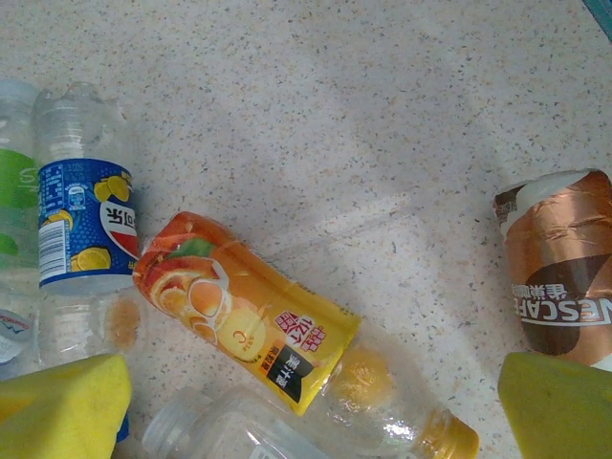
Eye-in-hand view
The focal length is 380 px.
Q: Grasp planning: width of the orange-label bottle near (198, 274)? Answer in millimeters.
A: 52 mm.
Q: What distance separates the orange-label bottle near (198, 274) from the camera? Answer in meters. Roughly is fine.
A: 0.20 m.
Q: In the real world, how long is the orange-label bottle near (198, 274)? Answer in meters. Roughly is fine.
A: 0.12 m.
